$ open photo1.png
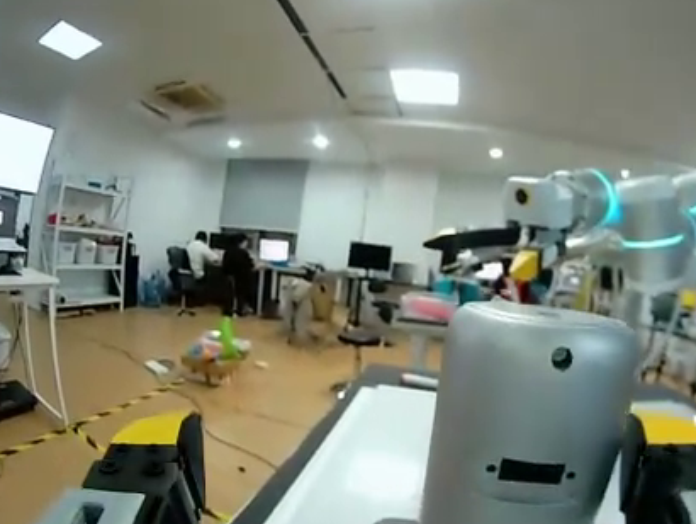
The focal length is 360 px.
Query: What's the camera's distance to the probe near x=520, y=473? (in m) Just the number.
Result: 0.06
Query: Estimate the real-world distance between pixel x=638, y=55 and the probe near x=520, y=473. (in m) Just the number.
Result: 2.96
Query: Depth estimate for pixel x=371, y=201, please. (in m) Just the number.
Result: 5.02
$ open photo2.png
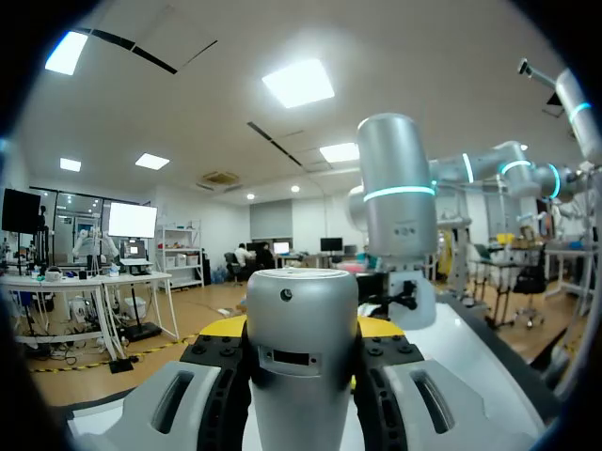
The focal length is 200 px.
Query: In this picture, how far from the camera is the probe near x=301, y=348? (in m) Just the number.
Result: 0.07
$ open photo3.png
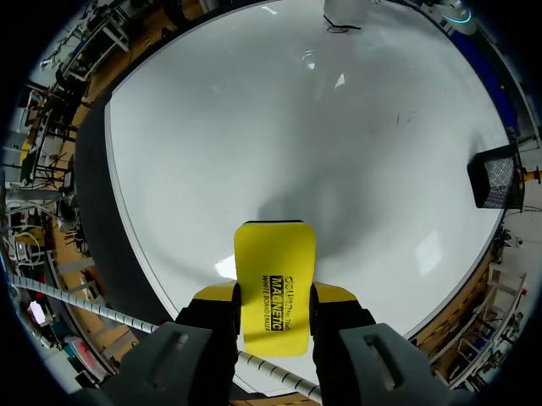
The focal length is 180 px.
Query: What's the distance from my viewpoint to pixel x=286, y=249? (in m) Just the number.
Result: 0.10
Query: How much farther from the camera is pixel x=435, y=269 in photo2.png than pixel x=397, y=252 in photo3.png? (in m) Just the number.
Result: 3.88
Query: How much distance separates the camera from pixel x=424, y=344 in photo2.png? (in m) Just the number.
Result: 0.35
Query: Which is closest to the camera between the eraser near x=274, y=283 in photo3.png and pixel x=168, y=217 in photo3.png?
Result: eraser near x=274, y=283 in photo3.png
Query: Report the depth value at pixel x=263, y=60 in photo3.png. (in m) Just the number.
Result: 0.16
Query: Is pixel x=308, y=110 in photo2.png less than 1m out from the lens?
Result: no
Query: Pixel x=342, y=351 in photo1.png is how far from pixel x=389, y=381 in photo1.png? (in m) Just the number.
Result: 3.16
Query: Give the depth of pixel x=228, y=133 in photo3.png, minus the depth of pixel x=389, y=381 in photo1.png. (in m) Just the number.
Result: -0.45
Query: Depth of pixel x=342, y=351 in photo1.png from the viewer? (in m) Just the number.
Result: 3.67
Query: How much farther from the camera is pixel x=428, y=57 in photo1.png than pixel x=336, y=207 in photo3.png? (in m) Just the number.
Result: 2.38
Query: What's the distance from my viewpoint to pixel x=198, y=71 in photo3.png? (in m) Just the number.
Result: 0.16
